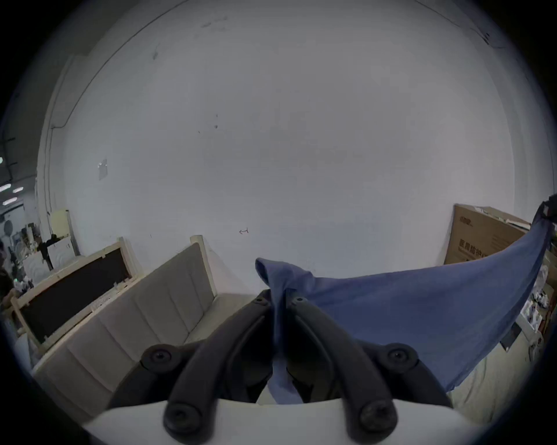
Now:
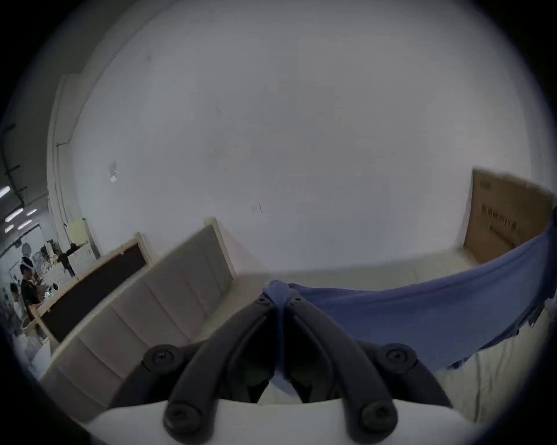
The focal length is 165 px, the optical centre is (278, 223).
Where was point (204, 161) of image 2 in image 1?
[197, 179]
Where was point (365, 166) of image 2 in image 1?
[352, 202]
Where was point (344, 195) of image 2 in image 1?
[329, 228]
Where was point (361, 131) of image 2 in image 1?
[351, 168]
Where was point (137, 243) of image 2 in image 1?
[119, 248]
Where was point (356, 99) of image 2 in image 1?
[351, 137]
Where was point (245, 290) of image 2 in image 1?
[226, 309]
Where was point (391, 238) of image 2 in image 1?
[369, 269]
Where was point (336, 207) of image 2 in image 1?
[320, 238]
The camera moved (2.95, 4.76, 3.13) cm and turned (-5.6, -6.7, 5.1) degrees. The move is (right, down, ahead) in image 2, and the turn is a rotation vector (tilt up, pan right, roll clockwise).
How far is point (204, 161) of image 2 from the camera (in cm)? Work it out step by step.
Match in image 1: (197, 179)
Lens distortion: too large to triangulate
Depth ≈ 76.2 cm
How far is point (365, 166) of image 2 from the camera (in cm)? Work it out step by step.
Match in image 1: (352, 202)
Lens distortion: too large to triangulate
Depth ≈ 61.6 cm
